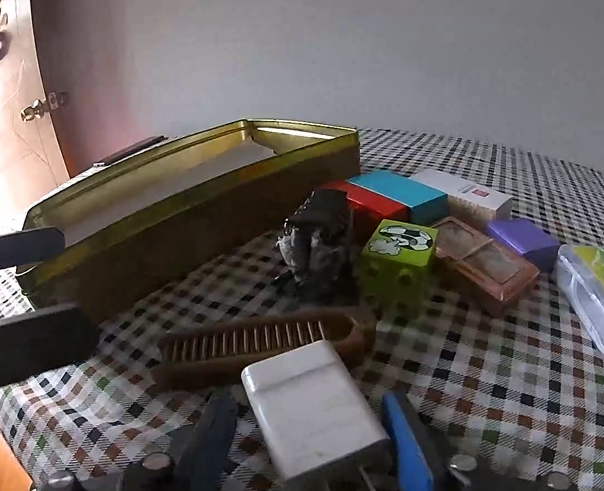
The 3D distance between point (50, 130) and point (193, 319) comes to 0.973 meters.
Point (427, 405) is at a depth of 0.110 meters.
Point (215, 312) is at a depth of 0.170 meters.
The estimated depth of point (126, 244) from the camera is 0.175 meters.
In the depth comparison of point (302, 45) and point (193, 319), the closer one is point (193, 319).
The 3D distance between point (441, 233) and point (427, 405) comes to 0.105 meters.
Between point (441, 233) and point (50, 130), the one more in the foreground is point (441, 233).
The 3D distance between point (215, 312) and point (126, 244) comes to 0.067 meters.
